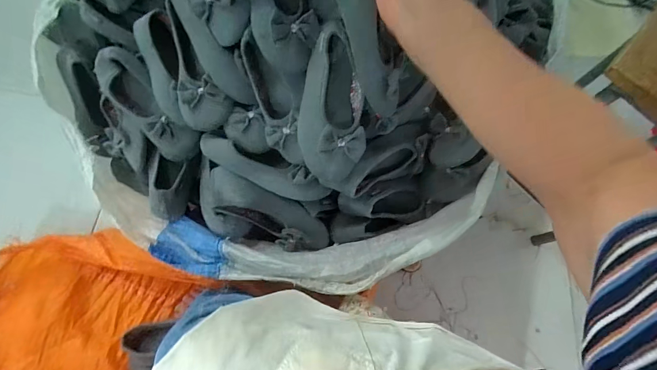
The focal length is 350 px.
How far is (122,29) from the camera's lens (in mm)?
716

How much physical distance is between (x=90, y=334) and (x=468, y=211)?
0.808 m

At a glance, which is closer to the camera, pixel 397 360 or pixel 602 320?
pixel 602 320

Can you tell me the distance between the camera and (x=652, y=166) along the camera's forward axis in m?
0.238

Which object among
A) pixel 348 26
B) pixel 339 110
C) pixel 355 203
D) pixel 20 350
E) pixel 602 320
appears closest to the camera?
pixel 602 320

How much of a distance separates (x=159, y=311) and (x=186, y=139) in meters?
0.403

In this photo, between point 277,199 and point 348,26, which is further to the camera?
point 277,199

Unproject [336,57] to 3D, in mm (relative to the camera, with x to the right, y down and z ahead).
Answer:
(12, -198, 547)

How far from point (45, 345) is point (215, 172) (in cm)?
52.8

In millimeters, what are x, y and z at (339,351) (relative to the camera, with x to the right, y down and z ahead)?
(13, 185, 391)

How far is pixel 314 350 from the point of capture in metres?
0.383

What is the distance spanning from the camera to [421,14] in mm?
285

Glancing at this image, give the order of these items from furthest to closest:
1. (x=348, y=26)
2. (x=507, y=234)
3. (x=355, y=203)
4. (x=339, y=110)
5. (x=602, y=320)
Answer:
(x=507, y=234) > (x=355, y=203) > (x=339, y=110) > (x=348, y=26) > (x=602, y=320)

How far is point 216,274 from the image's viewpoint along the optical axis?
0.644 meters

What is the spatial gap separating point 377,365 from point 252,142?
1.293 feet

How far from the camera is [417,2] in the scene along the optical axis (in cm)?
28.2

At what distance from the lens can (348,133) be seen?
20.83 inches

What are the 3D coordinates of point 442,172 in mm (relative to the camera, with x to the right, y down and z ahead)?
(212, -24, 650)

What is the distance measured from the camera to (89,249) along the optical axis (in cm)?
73.6

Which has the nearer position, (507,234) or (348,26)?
(348,26)

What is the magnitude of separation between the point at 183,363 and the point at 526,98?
406 millimetres

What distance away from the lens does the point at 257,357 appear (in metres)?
0.375

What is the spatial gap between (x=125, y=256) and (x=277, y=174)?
38.1cm
